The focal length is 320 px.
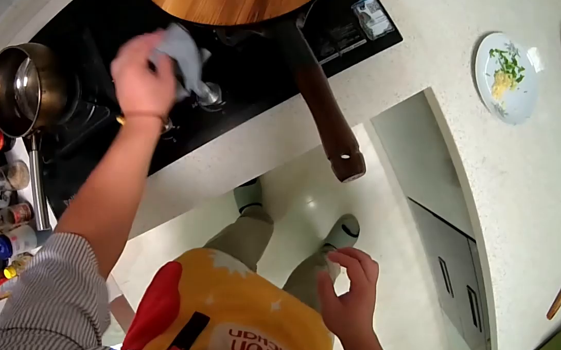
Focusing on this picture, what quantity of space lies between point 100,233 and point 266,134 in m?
0.306

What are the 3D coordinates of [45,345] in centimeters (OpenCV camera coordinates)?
(-19.6, 15.2, 19.0)

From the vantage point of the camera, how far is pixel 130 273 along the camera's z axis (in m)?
1.473

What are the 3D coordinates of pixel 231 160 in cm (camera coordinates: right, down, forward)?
(-8.3, -2.4, 53.2)

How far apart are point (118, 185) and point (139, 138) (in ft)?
0.232

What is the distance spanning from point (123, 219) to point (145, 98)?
16.7 cm

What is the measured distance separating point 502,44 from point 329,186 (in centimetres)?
94.8

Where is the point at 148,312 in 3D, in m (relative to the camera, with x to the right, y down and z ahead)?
(-0.258, 0.283, 0.562)

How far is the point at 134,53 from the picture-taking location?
15.58 inches

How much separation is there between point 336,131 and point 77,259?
1.034 ft

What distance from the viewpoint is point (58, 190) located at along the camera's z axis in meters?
0.605

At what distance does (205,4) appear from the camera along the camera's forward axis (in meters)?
0.346

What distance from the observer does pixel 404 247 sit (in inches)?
55.15

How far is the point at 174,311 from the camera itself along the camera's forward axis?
0.561 meters

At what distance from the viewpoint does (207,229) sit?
1.381 meters

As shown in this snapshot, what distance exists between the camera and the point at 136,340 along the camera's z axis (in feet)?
1.639

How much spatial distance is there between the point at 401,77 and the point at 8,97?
2.397 feet

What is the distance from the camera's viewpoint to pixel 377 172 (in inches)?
55.25
